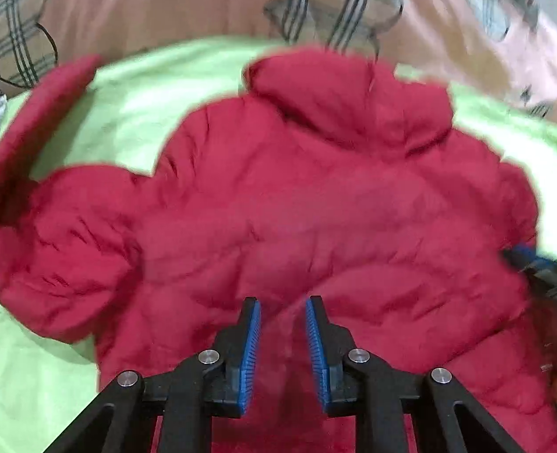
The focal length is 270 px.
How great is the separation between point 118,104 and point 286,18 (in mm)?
221

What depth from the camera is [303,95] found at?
0.683 feet

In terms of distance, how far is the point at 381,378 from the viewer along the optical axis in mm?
64

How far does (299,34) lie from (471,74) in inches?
12.28

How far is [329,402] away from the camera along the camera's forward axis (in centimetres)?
6.3

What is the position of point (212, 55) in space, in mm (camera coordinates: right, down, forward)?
(-76, -194, 261)

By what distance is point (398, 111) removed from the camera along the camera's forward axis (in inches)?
8.99

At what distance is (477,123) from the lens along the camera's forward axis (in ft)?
1.066

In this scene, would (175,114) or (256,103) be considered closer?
(256,103)

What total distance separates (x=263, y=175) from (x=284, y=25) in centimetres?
24.1

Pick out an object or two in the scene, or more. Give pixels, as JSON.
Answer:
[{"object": "red padded jacket", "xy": [322, 207]}, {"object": "sleeve", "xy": [26, 145]}, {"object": "lime green sheet", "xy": [13, 375]}]

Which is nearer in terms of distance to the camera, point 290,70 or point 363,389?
point 363,389

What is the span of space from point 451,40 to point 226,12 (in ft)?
1.100

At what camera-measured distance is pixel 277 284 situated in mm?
142

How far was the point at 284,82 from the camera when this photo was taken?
204 millimetres

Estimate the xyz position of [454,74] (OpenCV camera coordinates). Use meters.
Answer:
(0.289, -0.253, 0.329)

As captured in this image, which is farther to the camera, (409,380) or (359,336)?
(359,336)

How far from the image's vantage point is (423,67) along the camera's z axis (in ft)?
1.059
